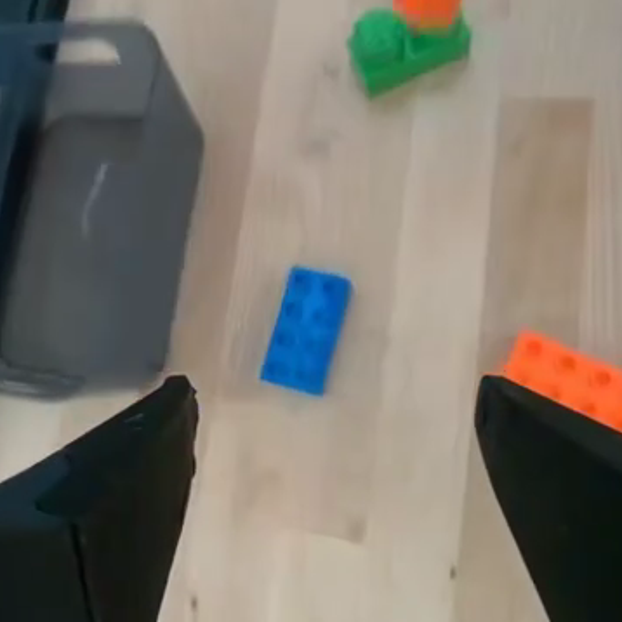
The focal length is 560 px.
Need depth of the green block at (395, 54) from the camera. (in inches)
12.0 in or so.
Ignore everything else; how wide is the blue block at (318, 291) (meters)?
I'd say 0.033 m.
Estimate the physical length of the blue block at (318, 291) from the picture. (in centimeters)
Around 6.2 cm long.
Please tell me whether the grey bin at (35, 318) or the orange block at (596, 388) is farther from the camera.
The grey bin sits farther back.
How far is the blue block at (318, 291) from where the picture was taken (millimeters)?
It's about 295 mm away.
